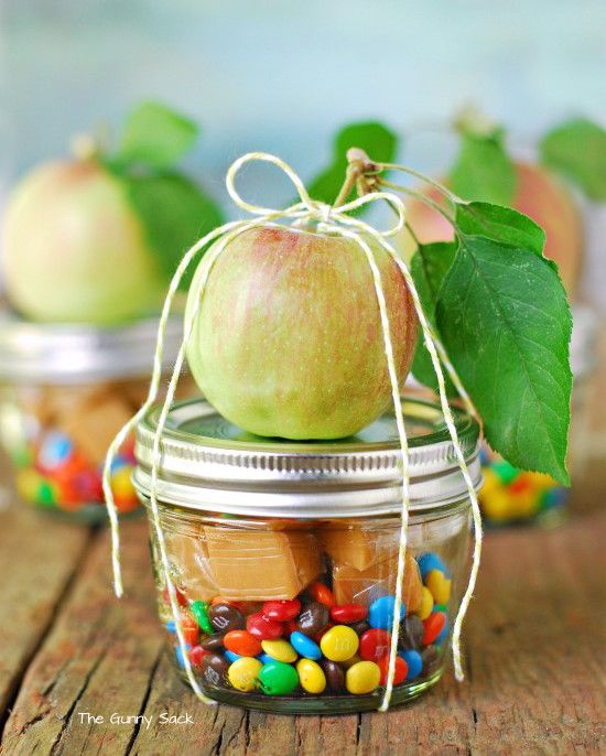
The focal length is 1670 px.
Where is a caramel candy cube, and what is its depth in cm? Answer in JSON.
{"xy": [262, 562], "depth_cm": 39.6}
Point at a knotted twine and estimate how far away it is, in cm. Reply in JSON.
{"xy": [433, 346], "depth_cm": 40.4}
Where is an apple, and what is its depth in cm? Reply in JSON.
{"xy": [298, 334], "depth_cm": 39.3}
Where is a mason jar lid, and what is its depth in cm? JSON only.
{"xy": [302, 466], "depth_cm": 39.9}
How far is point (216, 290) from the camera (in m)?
0.402
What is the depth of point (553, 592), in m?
0.520
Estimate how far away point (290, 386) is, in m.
0.397
